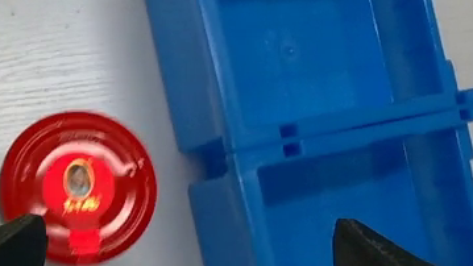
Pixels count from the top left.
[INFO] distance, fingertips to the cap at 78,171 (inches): 3.2
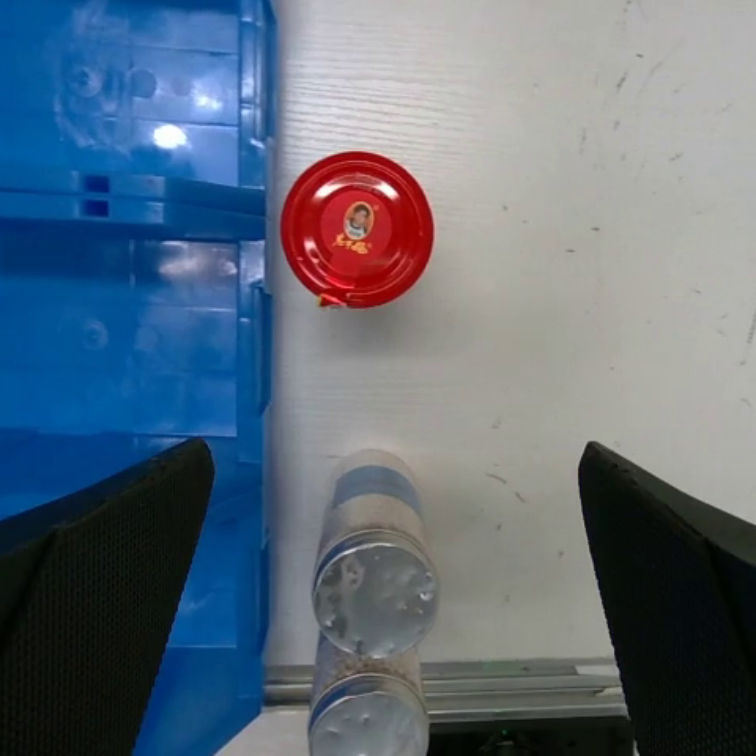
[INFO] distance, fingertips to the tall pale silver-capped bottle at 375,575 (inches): 5.6
